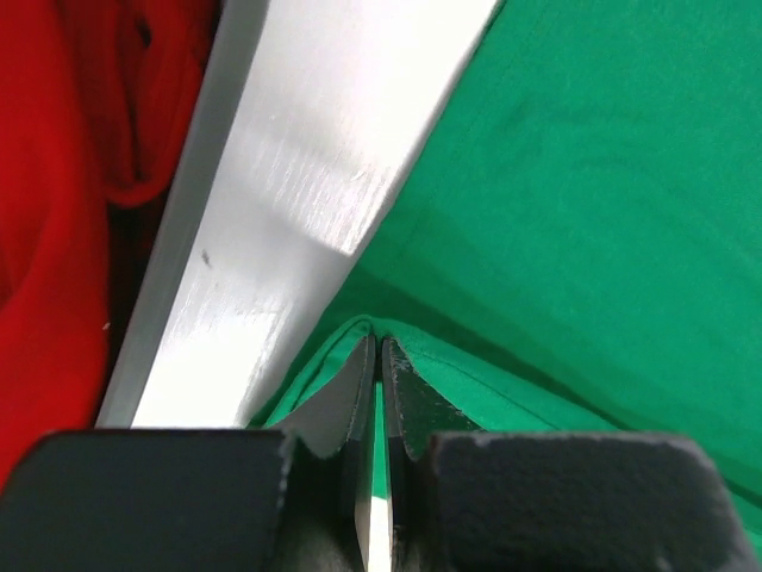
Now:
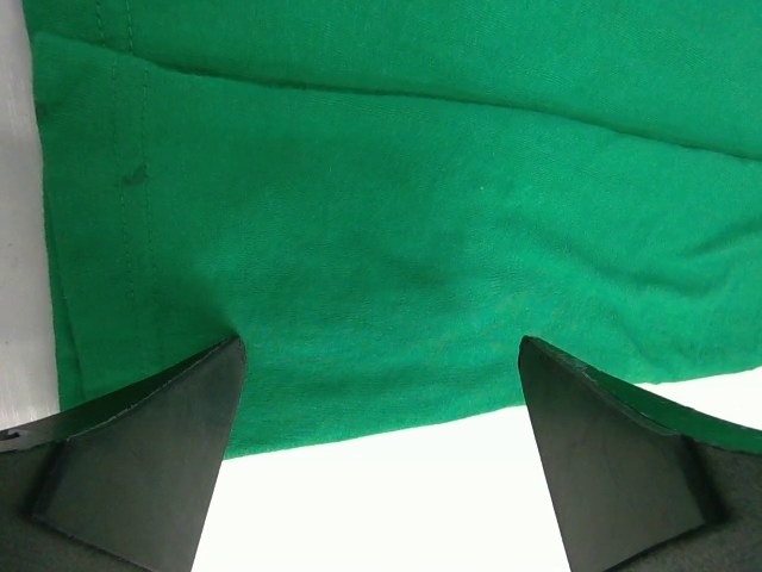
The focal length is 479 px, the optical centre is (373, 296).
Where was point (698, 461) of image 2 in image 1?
on the gripper
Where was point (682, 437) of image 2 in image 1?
on the gripper
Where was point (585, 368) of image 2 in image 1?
on the gripper
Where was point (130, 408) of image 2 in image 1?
on the gripper
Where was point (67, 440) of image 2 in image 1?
on the gripper
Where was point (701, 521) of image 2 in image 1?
on the gripper
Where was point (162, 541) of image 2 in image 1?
on the gripper
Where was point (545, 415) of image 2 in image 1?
on the gripper
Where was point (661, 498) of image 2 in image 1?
on the gripper
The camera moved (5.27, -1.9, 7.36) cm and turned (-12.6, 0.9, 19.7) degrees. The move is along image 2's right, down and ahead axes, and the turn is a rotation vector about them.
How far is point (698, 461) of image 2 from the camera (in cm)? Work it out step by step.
In image 1: it moves with the camera, so can't triangulate
Depth by eye ~ 6.5 cm
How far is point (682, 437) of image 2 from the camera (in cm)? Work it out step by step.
In image 1: it moves with the camera, so can't triangulate
Depth by eye ~ 7.1 cm
